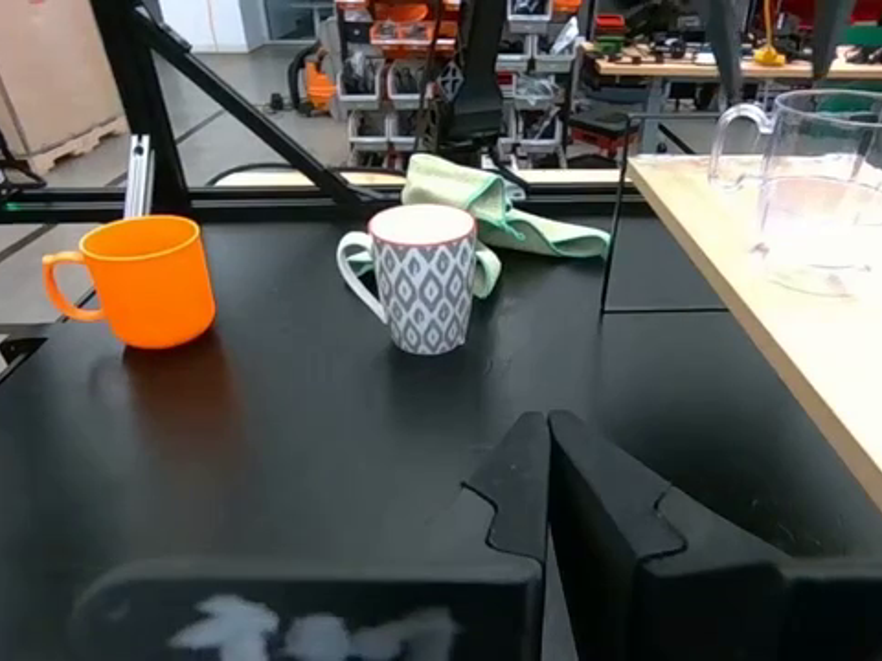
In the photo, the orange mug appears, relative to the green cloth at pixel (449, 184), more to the left.
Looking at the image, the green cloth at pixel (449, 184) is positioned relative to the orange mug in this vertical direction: up.
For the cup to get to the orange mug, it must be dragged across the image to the left.
